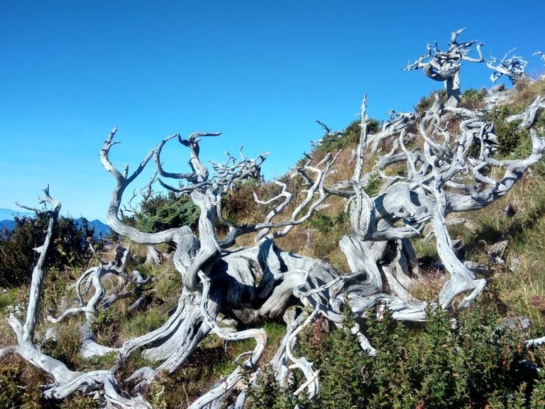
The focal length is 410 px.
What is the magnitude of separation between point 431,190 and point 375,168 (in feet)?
8.66

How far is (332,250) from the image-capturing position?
7292 mm

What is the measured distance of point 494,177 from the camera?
8.37 metres

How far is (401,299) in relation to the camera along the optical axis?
4907 millimetres

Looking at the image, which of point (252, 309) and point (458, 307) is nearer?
point (458, 307)

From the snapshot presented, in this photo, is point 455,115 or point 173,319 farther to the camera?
point 455,115

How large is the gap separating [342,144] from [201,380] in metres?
11.9

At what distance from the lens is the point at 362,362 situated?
2.56 meters

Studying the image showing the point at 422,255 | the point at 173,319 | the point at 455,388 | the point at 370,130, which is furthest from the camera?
the point at 370,130

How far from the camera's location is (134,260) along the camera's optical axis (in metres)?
8.78

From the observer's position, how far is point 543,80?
13.9 metres

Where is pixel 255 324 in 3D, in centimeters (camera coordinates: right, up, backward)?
(-21, -154, -527)

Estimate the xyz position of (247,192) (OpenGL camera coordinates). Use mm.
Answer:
(-704, 334, -11681)

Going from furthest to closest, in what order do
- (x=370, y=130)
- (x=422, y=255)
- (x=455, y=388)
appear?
1. (x=370, y=130)
2. (x=422, y=255)
3. (x=455, y=388)

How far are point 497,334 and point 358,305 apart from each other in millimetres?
1808

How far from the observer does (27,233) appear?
954cm

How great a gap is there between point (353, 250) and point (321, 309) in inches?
62.0

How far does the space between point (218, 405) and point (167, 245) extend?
633 centimetres

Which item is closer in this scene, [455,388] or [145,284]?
[455,388]

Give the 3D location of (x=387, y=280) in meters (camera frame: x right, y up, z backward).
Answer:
(1.55, -1.03, -5.39)

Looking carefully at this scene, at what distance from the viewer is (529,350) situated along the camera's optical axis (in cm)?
294

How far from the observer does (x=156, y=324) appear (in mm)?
5554

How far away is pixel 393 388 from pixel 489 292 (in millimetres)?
3023
